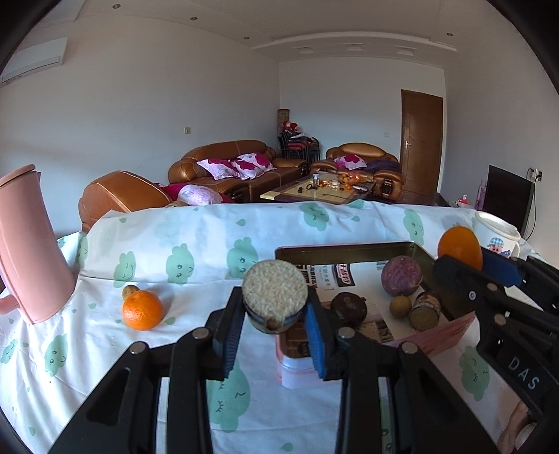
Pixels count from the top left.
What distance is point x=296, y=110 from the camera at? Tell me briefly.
Point x=296, y=110 sits about 3.96 m away.
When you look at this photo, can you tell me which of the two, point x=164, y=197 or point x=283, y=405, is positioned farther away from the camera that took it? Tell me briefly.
Point x=164, y=197, by depth.
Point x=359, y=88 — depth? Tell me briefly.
3.20 m or so.
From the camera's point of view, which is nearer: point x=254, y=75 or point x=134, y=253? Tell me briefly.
Closer: point x=134, y=253
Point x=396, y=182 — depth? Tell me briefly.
About 2.78 m from the camera.
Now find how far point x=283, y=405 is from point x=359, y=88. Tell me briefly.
The distance is about 4.67 m.
